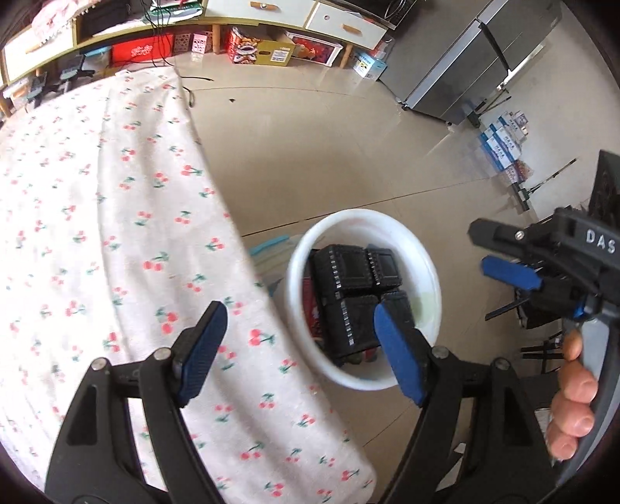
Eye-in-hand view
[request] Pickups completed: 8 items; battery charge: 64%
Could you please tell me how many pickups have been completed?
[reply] 8 items
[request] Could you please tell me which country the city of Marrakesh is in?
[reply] Marrakesh is in Morocco.
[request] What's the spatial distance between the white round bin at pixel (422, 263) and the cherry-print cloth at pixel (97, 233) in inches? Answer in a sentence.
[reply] Measured point to point, the white round bin at pixel (422, 263) and the cherry-print cloth at pixel (97, 233) are 13.1 inches apart.
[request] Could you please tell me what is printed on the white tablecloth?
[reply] Red cherries with green leaves
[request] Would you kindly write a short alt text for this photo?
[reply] A gripper with blue pads is held above a patterned tablecloth, near a white bin with black items inside.
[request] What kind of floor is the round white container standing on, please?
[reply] It is standing on a shiny beige tiled floor.
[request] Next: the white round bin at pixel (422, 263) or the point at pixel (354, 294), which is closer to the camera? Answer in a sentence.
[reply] From the camera's viewpoint, the closer of the white round bin at pixel (422, 263) and the point at pixel (354, 294) is the point at pixel (354, 294).
